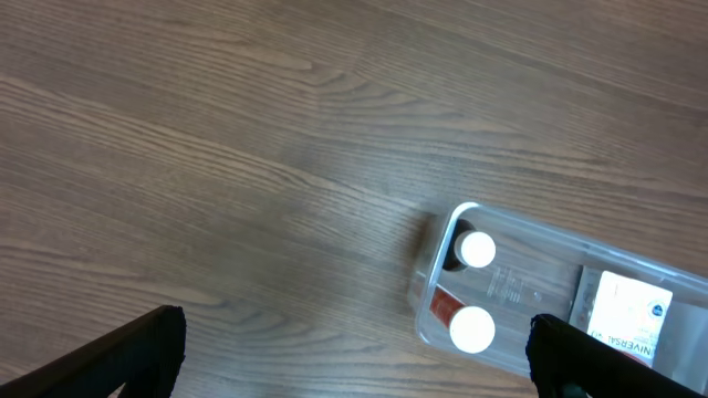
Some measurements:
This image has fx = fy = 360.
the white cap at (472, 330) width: 3.4 cm
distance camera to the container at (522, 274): 41.7 cm
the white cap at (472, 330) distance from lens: 26.7 cm
